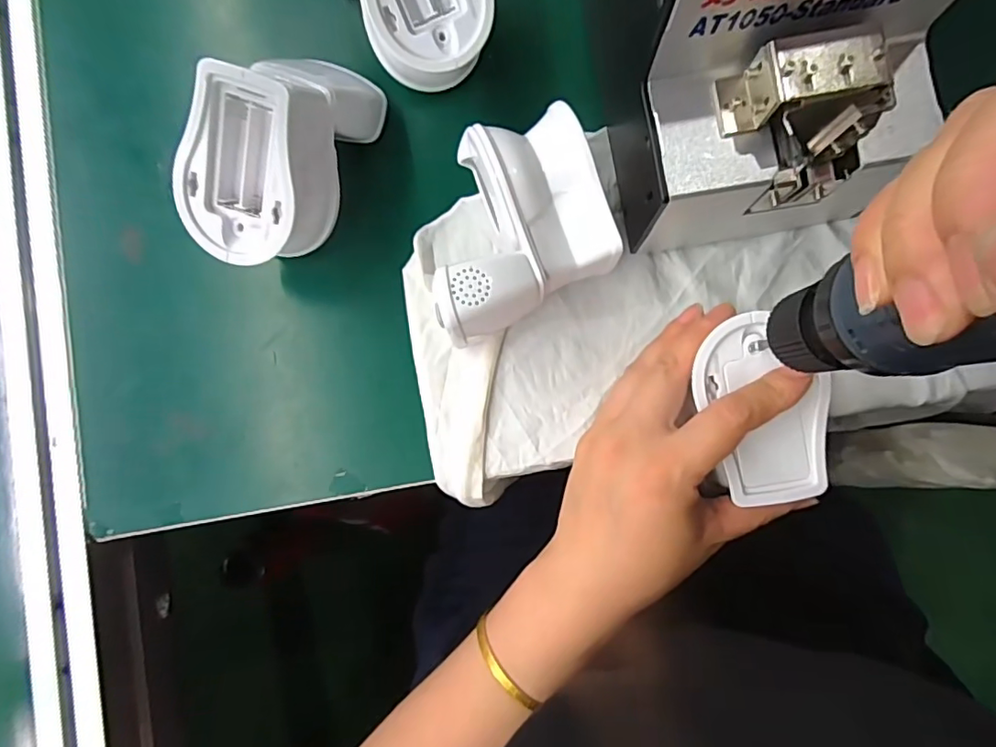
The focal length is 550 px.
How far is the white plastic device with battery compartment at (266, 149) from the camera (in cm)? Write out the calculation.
Opposite edges: (181, 138), (378, 137)
Actual size ≈ 10.4 cm
Size in pixels = √((378 − 181)² + (138 − 137)²) = 197 px
Distance = focal length × actual size / size in pixels = 550 × 10.4 / 197 = 29.0 cm
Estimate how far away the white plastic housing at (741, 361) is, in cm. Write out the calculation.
Opposite edges: (759, 310), (759, 506)
Actual size ≈ 9.2 cm
Size in pixels = 506 − 310 = 196 px
Distance = focal length × actual size / size in pixels = 550 × 9.2 / 196 = 25.8 cm
